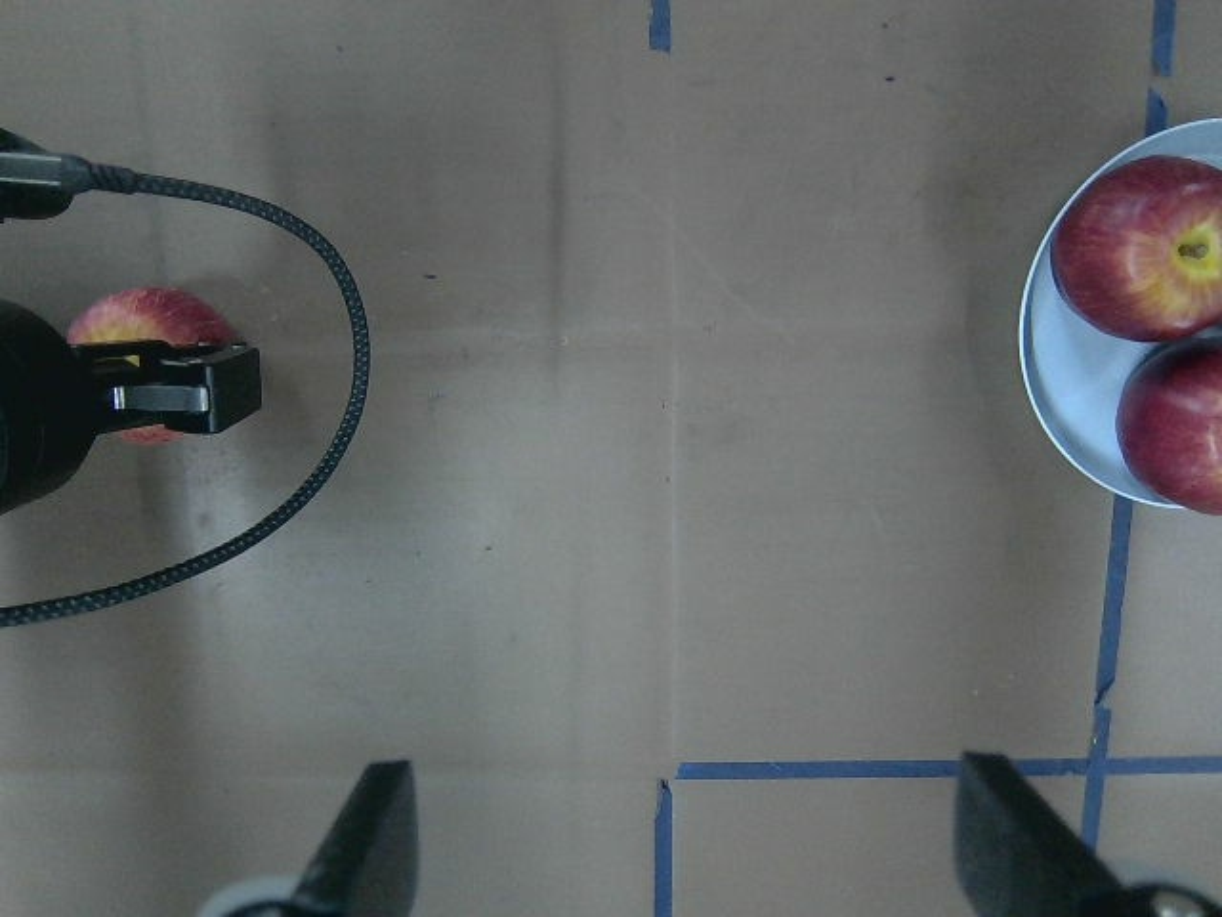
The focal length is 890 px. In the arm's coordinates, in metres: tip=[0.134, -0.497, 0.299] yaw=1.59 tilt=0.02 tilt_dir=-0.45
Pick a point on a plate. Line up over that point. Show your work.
Plate: at (1075, 367)
Spot straight below the gripper: (649, 500)
Error right in the image ≈ 0.211 m
Error up in the image ≈ 0.064 m
Image right, in the arm's axes = (cos(yaw), sin(yaw)) = (cos(1.59), sin(1.59)) = (-0.019, 1.000)
Image up, in the arm's axes = (-sin(yaw), cos(yaw)) = (-1.000, -0.019)
Move = error right * image right + error up * image up = 0.211 * (-0.019, 1.000) + 0.064 * (-1.000, -0.019) = (-0.068, 0.210) m
Target = tip + move = (0.134, -0.497) + (-0.068, 0.210) = (0.066, -0.287) m
Length of the move = sqrt((-0.068)^2 + 0.210^2) = 0.221 m
Lined up before the move (within 0.02 m)? 0.221 >= 0.02, so no
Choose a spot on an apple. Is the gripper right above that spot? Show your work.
Apple: at (1138, 237)
Spot straight below the gripper: (649, 500)
Error right in the image ≈ 0.202 m
Error up in the image ≈ 0.119 m
Image right, in the arm's axes = (cos(yaw), sin(yaw)) = (cos(1.59), sin(1.59)) = (-0.019, 1.000)
Image up, in the arm's axes = (-sin(yaw), cos(yaw)) = (-1.000, -0.019)
Move = error right * image right + error up * image up = 0.202 * (-0.019, 1.000) + 0.119 * (-1.000, -0.019) = (-0.123, 0.200) m
Target = tip + move = (0.134, -0.497) + (-0.123, 0.200) = (0.011, -0.297) m
Length of the move = sqrt((-0.123)^2 + 0.200^2) = 0.235 m
Lined up (within 0.02 m)? 0.235 >= 0.02, so no
